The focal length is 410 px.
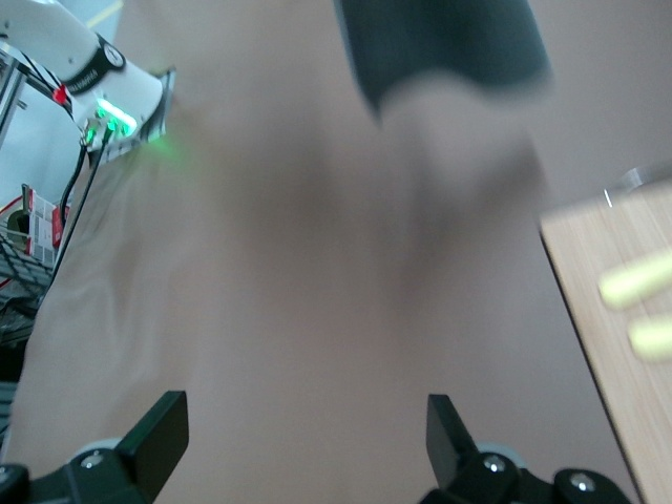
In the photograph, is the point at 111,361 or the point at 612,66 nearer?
the point at 612,66

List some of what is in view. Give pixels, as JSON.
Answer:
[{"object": "grey cloth", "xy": [441, 43]}]

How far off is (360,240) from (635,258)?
278mm

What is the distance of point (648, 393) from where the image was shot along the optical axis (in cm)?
32.4

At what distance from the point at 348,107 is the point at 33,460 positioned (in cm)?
71.1

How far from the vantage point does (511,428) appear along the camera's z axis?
363 mm

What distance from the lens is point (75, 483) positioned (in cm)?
9.6

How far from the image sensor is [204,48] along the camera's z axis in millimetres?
838

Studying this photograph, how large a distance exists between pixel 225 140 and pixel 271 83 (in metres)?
0.126

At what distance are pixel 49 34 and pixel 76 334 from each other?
1.597ft

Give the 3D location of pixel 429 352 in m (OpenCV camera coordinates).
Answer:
(0.094, 0.102, 0.419)

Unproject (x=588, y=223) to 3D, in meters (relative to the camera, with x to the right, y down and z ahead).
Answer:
(0.240, -0.029, 0.387)

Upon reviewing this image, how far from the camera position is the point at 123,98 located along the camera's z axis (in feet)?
2.544

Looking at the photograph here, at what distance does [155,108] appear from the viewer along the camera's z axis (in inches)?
32.73

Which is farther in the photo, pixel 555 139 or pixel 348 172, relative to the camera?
pixel 348 172

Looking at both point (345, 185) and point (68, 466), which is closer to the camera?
point (68, 466)

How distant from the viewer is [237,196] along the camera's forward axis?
2.055ft

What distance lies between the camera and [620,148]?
16.11 inches
